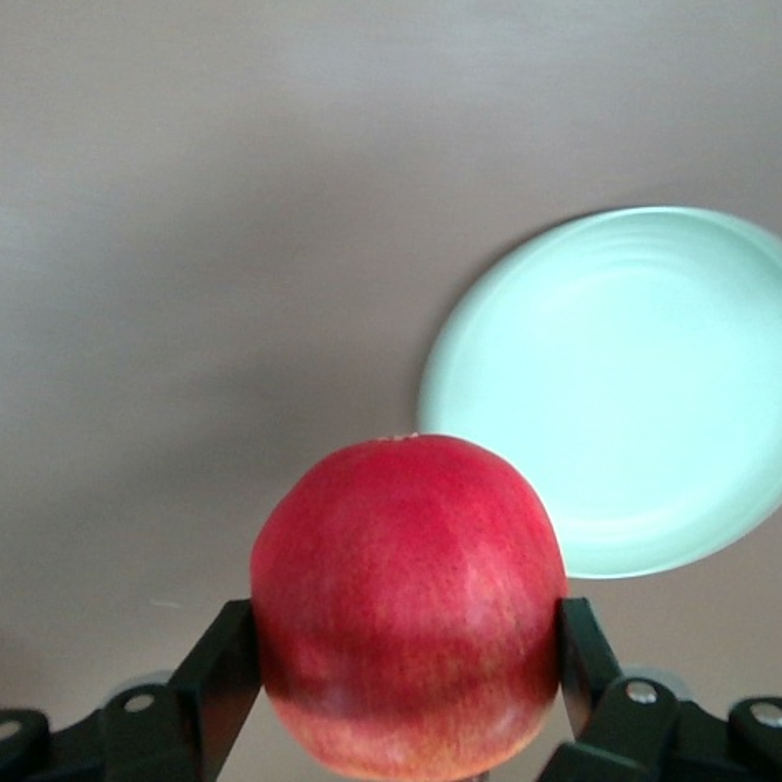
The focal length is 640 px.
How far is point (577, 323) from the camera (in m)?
0.348
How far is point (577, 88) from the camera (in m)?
0.306
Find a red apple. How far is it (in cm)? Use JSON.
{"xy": [408, 574], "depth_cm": 12.4}
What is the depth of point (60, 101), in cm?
29.5
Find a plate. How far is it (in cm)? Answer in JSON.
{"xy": [643, 358], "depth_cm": 35.8}
